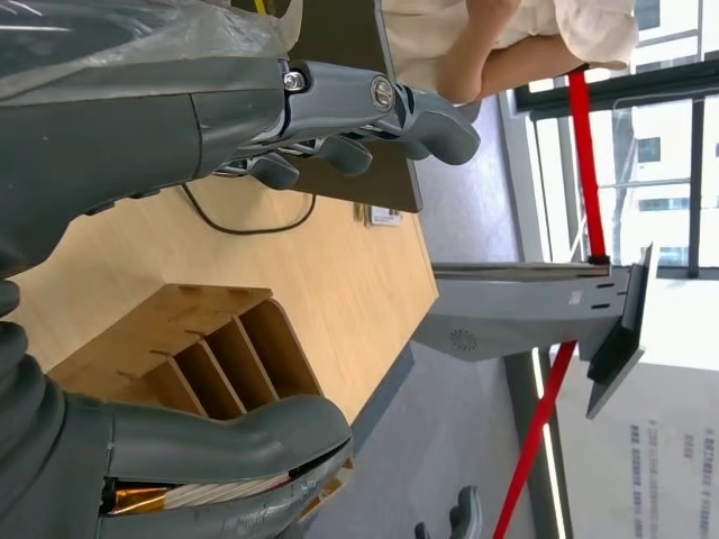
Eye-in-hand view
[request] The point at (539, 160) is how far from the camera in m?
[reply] 2.84 metres
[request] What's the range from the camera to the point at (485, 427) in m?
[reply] 2.65 metres
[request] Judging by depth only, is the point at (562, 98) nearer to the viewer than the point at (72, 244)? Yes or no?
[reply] no
